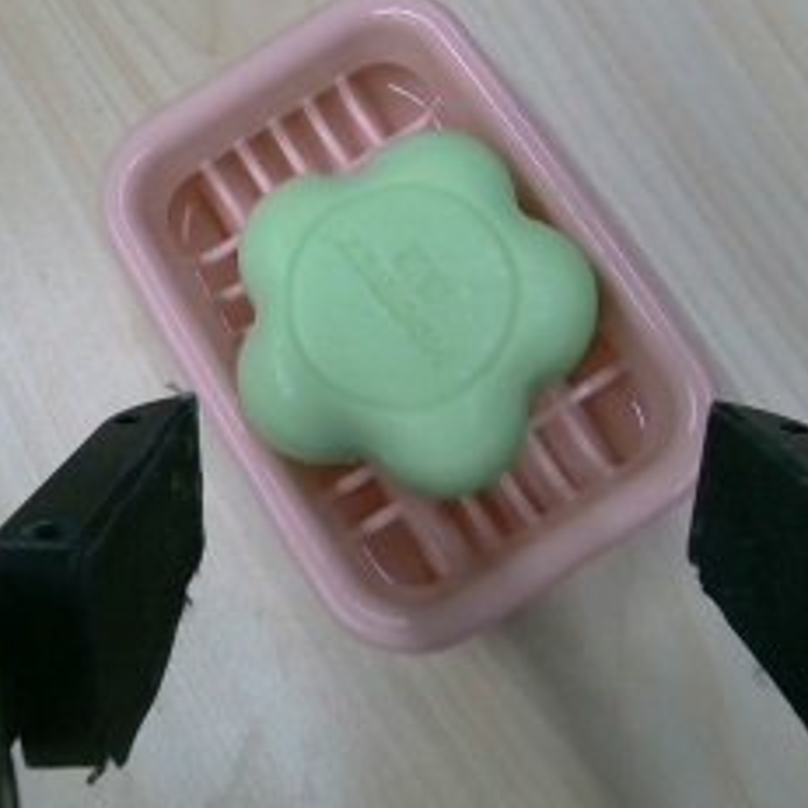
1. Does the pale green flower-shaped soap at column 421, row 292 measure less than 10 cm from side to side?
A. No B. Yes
B. Yes
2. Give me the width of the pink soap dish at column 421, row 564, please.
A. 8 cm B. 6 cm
A. 8 cm
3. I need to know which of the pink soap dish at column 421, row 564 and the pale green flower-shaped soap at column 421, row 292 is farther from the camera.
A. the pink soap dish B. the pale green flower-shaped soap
A. the pink soap dish
